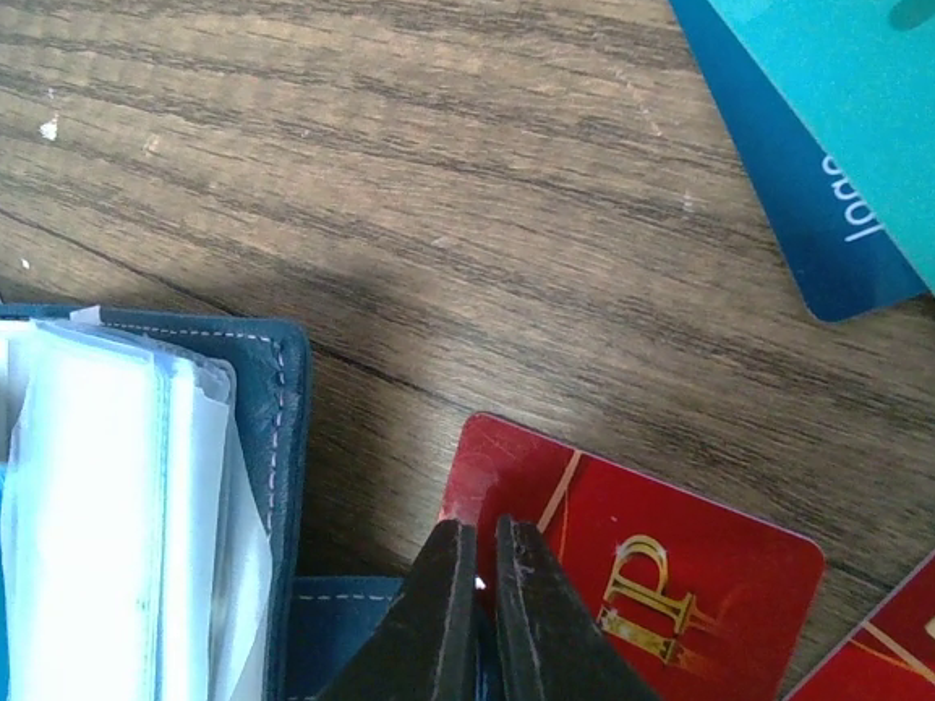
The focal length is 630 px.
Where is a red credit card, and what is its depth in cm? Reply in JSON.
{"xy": [699, 590], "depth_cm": 8.9}
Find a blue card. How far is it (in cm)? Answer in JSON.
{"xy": [851, 271], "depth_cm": 7.9}
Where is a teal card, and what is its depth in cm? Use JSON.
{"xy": [872, 36], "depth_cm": 7.7}
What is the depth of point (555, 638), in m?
0.06
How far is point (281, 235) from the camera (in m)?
0.12
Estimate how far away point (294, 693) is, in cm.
10.3
